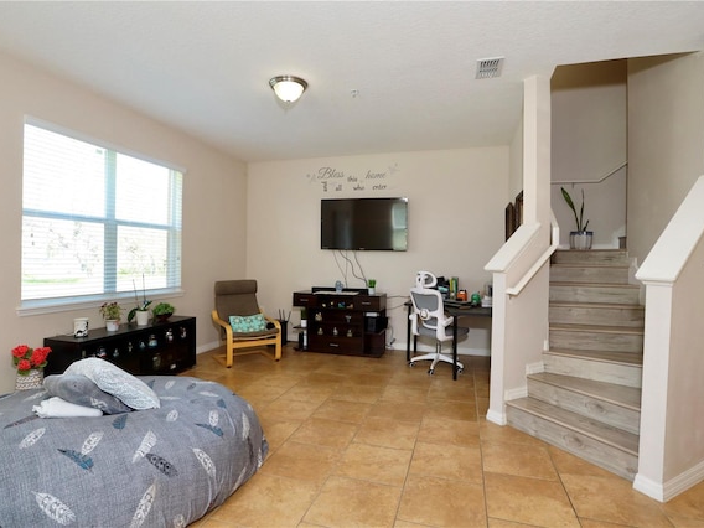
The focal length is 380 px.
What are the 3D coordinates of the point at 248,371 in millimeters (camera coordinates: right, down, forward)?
(-1124, 1161, 4125)

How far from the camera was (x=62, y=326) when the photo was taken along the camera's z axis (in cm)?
319

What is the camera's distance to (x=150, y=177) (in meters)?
4.12

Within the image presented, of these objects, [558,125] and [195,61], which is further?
[558,125]

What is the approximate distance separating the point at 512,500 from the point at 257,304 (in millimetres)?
3881

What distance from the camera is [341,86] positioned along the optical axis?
317cm

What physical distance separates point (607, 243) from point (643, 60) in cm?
196

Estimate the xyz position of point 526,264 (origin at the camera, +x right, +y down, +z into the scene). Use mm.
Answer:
(1332, 4, 2919)

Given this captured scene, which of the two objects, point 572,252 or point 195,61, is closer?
point 195,61

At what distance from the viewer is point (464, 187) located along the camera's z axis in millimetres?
4935

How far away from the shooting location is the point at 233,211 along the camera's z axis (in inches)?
215

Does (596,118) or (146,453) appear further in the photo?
(596,118)

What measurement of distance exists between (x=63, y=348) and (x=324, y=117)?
3.06 m

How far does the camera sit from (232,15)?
7.37ft

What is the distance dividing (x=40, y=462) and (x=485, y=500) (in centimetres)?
198

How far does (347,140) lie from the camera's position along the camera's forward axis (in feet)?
15.2

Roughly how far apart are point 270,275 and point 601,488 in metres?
4.59

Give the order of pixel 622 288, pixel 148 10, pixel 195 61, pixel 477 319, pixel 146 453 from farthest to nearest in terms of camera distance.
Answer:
pixel 477 319 > pixel 622 288 > pixel 195 61 > pixel 148 10 > pixel 146 453

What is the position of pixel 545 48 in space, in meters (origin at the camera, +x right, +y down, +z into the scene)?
(1.32, -1.46, 2.59)

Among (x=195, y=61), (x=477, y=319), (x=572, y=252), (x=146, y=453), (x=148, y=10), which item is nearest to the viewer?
(x=146, y=453)

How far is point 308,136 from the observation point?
4494 millimetres

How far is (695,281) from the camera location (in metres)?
2.06

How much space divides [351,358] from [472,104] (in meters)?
3.12
